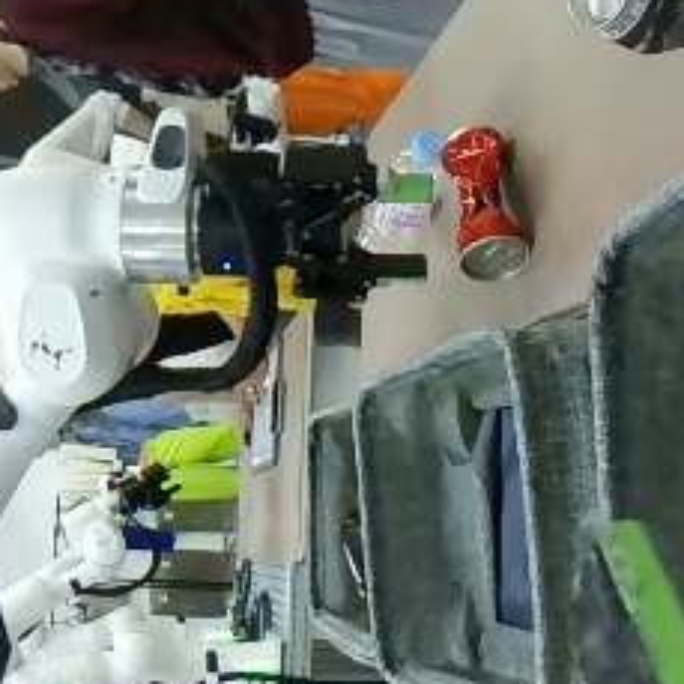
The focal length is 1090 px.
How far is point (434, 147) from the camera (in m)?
1.000
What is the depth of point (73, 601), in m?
2.660
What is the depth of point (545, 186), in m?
0.749
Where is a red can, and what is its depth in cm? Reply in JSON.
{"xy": [491, 249], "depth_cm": 78.1}
